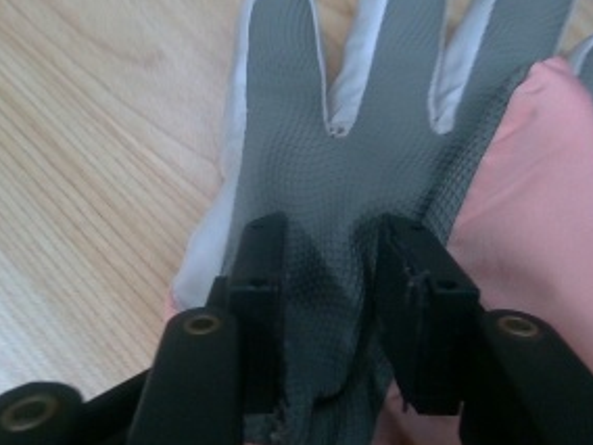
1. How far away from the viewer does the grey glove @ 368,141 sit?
~10.1 centimeters.
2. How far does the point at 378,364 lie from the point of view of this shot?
~9.3 centimeters.
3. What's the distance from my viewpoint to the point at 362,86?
~10.3 centimeters.
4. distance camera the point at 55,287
~11.5 centimeters.
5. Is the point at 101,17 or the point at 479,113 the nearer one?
The point at 479,113.
